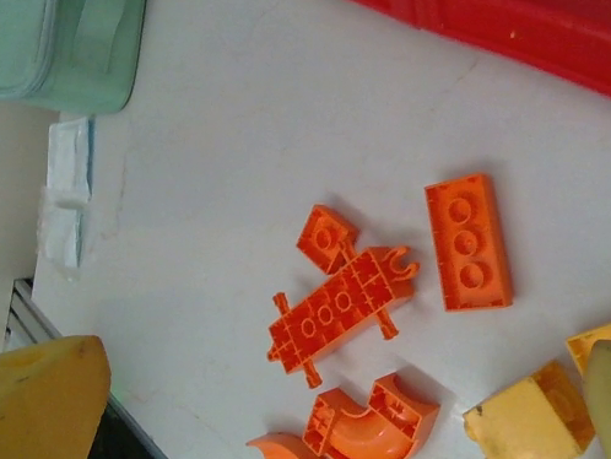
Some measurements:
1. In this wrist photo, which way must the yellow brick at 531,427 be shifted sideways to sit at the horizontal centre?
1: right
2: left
2
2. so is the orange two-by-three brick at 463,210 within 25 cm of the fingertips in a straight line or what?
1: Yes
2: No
1
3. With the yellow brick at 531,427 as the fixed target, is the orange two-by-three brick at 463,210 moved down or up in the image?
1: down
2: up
1
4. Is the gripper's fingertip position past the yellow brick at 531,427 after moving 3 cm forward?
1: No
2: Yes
1
